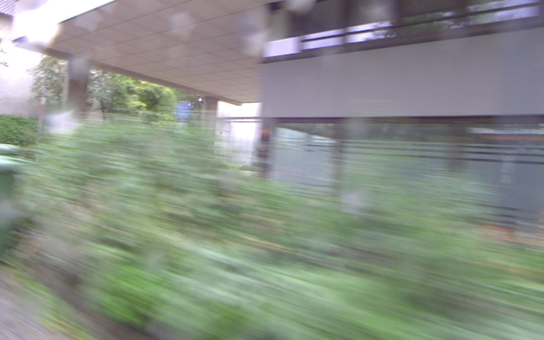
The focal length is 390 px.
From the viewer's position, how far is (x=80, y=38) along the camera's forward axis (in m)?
15.3

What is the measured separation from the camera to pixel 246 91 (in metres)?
23.7

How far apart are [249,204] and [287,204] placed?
0.44m

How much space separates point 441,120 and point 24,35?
52.9 ft

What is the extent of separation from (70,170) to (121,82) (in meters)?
24.5

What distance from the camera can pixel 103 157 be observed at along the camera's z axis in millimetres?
3747

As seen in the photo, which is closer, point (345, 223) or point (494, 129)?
point (345, 223)

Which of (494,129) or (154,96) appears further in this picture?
(154,96)

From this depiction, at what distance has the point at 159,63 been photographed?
724 inches

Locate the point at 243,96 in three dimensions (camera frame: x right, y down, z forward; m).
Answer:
(-1.90, -4.64, 25.54)

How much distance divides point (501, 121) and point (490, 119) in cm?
16

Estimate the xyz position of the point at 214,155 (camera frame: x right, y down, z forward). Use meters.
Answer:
(-0.57, -0.14, 3.82)

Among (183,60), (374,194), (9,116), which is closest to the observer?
(374,194)

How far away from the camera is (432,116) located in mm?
8053

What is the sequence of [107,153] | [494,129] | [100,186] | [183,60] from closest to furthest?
[100,186]
[107,153]
[494,129]
[183,60]

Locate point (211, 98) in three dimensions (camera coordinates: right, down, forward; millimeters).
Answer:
(-3993, -4532, 25457)

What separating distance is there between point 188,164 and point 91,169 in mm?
984

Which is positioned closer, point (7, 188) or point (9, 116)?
point (7, 188)

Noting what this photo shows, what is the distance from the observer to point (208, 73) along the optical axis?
19631mm

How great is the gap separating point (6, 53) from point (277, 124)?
1995cm

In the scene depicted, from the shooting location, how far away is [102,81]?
2604 centimetres

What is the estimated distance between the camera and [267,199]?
3.00 meters

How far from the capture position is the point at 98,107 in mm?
28899
